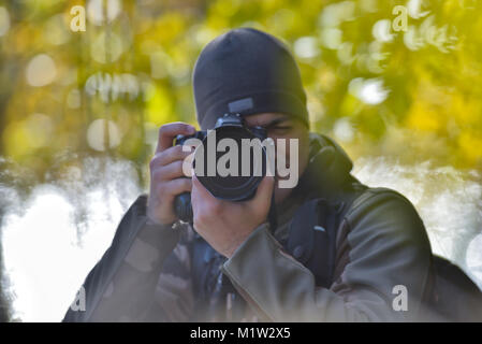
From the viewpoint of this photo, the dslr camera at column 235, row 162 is 110cm away.
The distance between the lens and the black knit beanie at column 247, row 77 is 132cm.
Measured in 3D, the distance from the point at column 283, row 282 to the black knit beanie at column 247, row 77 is 42cm.
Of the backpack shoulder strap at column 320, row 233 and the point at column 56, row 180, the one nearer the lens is the backpack shoulder strap at column 320, row 233.
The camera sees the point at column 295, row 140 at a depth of 128cm.
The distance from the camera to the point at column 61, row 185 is 155cm.
